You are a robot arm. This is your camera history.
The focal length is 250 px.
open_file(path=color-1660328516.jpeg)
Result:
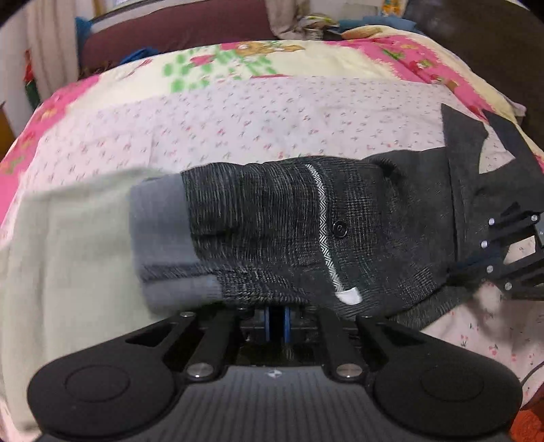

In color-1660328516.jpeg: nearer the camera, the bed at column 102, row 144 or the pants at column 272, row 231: the pants
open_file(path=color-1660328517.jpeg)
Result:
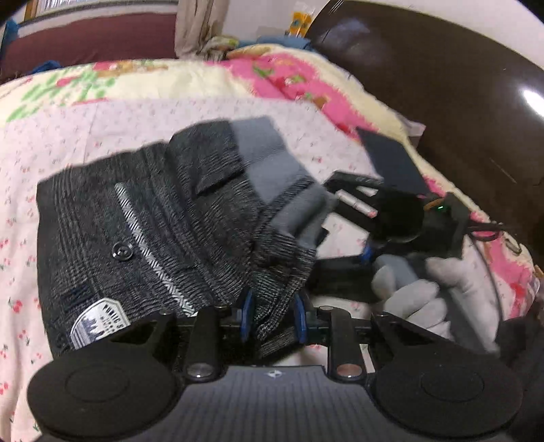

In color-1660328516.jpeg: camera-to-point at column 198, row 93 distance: 48.5 centimeters
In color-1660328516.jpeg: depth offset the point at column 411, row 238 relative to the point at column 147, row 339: 15.8 centimeters
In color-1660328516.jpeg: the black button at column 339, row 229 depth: 20.6 centimeters
